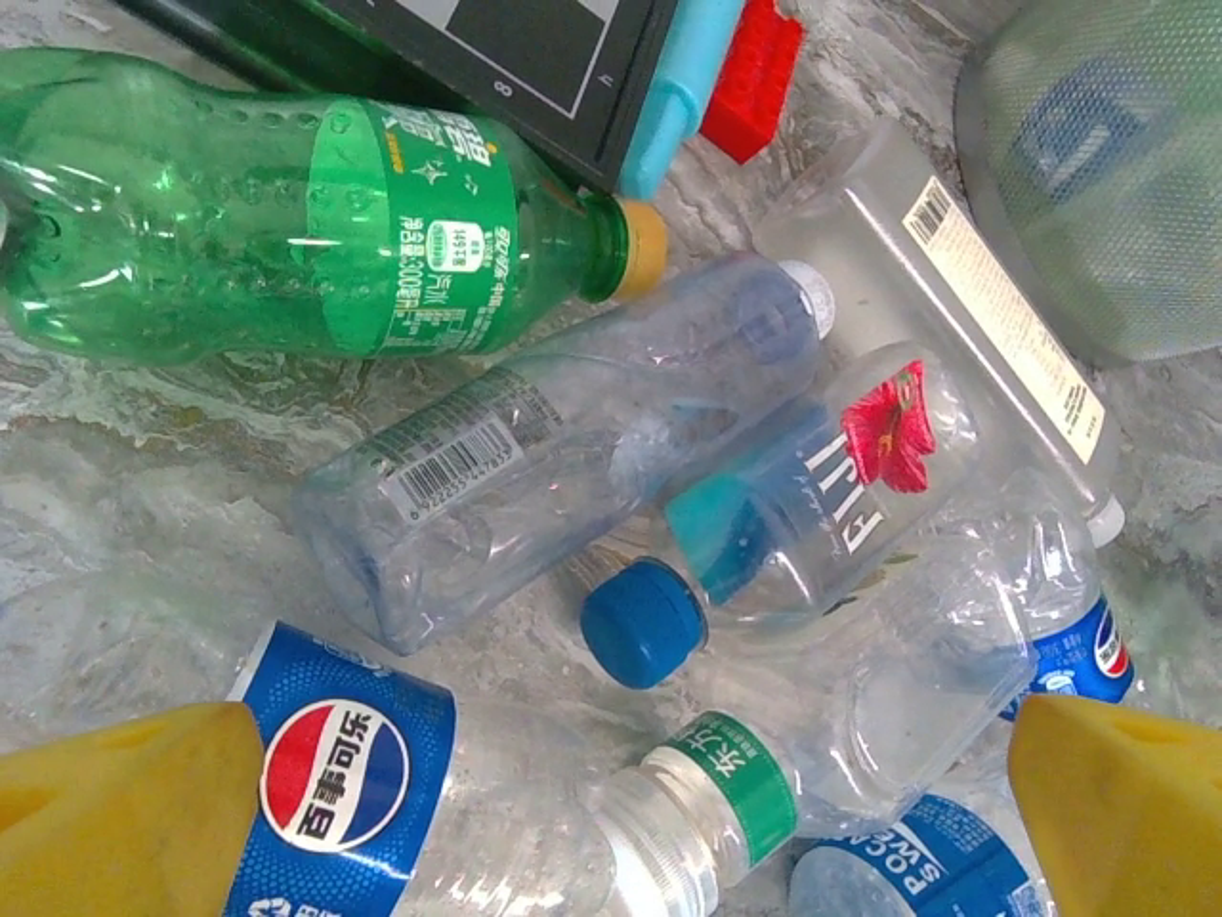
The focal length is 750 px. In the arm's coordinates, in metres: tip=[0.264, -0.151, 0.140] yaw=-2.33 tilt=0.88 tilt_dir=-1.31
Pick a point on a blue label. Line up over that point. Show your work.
Blue label: pixel (358, 736)
Where the gripper would land: (437, 711)
Gap right in the image ≈ -0.016 m
Gap up in the image ≈ -0.005 m
Image right, in the arm's axes = (cos(yaw), sin(yaw)) = (cos(-2.33), sin(-2.33)) = (-0.688, -0.725)
Image up, in the arm's axes = (-sin(yaw), cos(yaw)) = (0.725, -0.688)
Move = gap right * image right + gap up * image up = -0.016 * (-0.688, -0.725) + (-0.005) * (0.725, -0.688) = (0.007, 0.015) m
New position = tip + move = (0.264, -0.151) + (0.007, 0.015) = (0.271, -0.136) m
Length of the move = sqrt(0.007^2 + 0.015^2) = 0.017 m
Lined up already (within 0.02 m)? 0.017 < 0.02, so yes
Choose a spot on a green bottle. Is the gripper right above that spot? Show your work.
Green bottle: pixel (184, 220)
Where the gripper would land: (437, 711)
Gap right in the image ≈ -0.058 m
Gap up in the image ≈ 0.089 m
Image right, in the arm's axes = (cos(yaw), sin(yaw)) = (cos(-2.33), sin(-2.33)) = (-0.688, -0.725)
Image up, in the arm's axes = (-sin(yaw), cos(yaw)) = (0.725, -0.688)
Move = gap right * image right + gap up * image up = -0.058 * (-0.688, -0.725) + 0.089 * (0.725, -0.688) = (0.104, -0.019) m
New position = tip + move = (0.264, -0.151) + (0.104, -0.019) = (0.368, -0.170) m
Length of the move = sqrt(0.104^2 + (-0.019)^2) = 0.106 m
Lined up (within 0.02 m)? 0.106 >= 0.02, so no
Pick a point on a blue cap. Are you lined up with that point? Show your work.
Blue cap: pixel (642, 619)
Where the gripper would land: (437, 711)
Gap right in the image ≈ 0.056 m
Gap up in the image ≈ 0.020 m
Image right, in the arm's axes = (cos(yaw), sin(yaw)) = (cos(-2.33), sin(-2.33)) = (-0.688, -0.725)
Image up, in the arm's axes = (-sin(yaw), cos(yaw)) = (0.725, -0.688)
Move = gap right * image right + gap up * image up = 0.056 * (-0.688, -0.725) + 0.020 * (0.725, -0.688) = (-0.024, -0.054) m
New position = tip + move = (0.264, -0.151) + (-0.024, -0.054) = (0.240, -0.205) m
Length of the move = sqrt((-0.024)^2 + (-0.054)^2) = 0.059 m
Lined up (within 0.02 m)? 0.059 >= 0.02, so no
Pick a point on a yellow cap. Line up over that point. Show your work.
Yellow cap: pixel (646, 230)
Where the gripper would land: (437, 711)
Gap right in the image ≈ 0.055 m
Gap up in the image ≈ 0.132 m
Image right, in the arm's axes = (cos(yaw), sin(yaw)) = (cos(-2.33), sin(-2.33)) = (-0.688, -0.725)
Image up, in the arm's axes = (-sin(yaw), cos(yaw)) = (0.725, -0.688)
Move = gap right * image right + gap up * image up = 0.055 * (-0.688, -0.725) + 0.132 * (0.725, -0.688) = (0.058, -0.131) m
New position = tip + move = (0.264, -0.151) + (0.058, -0.131) = (0.322, -0.282) m
Length of the move = sqrt(0.058^2 + (-0.131)^2) = 0.143 m
Lined up already (within 0.02 m)? 0.143 >= 0.02, so no
